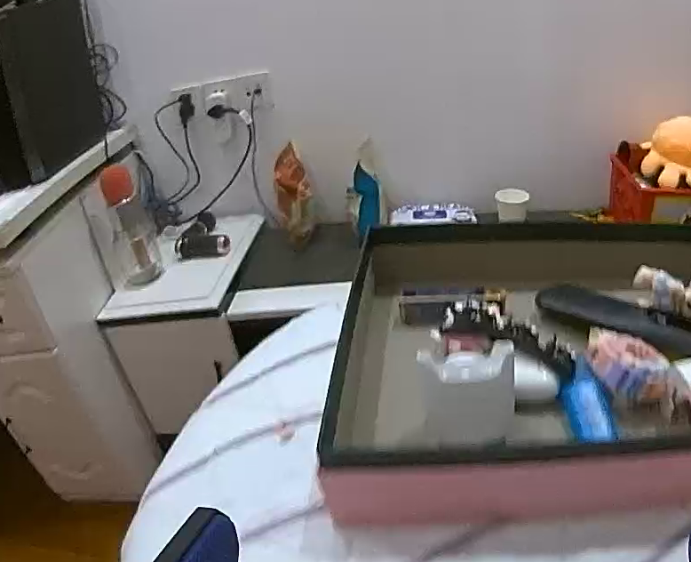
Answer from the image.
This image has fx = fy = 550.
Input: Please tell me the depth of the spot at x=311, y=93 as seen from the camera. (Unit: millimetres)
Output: 1199 millimetres
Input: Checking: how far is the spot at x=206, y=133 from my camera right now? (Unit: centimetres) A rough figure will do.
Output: 126 centimetres
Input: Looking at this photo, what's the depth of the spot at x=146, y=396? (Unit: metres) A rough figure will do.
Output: 1.20 metres
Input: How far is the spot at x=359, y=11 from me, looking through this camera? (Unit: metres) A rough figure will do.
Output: 1.09 metres
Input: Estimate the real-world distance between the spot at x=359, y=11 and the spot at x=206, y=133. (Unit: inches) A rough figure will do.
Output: 18 inches
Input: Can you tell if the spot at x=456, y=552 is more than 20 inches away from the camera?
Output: no
